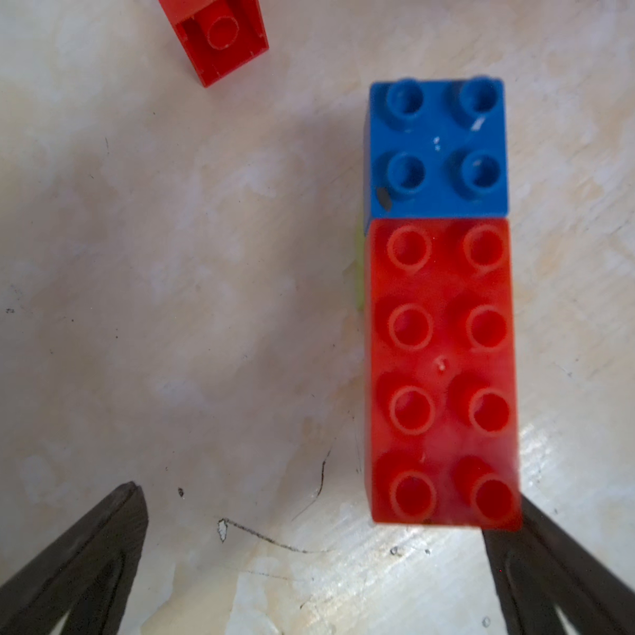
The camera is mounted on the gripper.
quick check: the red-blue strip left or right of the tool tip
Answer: right
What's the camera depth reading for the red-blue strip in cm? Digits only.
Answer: 8
